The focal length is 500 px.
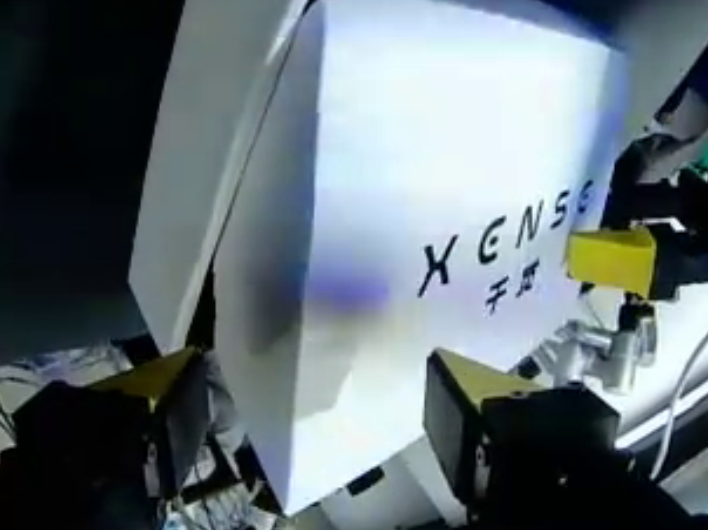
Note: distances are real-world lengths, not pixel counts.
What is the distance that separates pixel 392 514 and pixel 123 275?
21.161 ft

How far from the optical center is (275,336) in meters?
0.113

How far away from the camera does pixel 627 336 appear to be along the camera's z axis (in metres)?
1.323

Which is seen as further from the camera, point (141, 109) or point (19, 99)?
point (141, 109)

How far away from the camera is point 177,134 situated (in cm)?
11.5

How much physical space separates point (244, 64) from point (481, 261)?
9.7 centimetres

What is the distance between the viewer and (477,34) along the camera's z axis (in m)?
0.104

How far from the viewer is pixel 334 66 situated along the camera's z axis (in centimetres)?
8.1

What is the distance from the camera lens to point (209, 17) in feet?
0.305

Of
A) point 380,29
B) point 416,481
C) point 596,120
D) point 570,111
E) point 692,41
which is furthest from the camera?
point 416,481

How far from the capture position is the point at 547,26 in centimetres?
12.8

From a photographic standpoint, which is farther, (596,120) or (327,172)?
(596,120)

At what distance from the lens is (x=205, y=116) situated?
0.335 feet

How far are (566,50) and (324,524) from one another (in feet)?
20.699

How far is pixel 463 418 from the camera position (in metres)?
0.090

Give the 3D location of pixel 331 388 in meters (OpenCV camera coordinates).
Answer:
(-0.005, 0.032, 0.125)

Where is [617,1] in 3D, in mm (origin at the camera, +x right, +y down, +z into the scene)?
(160, -146, 232)

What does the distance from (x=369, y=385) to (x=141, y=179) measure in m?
0.092

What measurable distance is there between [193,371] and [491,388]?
6.4cm

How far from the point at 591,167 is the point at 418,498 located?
645.1 centimetres

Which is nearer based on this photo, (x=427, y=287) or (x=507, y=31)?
(x=507, y=31)

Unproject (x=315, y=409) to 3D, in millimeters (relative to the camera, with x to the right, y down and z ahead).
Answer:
(-10, 38, 126)

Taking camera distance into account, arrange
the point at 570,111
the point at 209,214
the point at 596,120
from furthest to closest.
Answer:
the point at 596,120 → the point at 570,111 → the point at 209,214
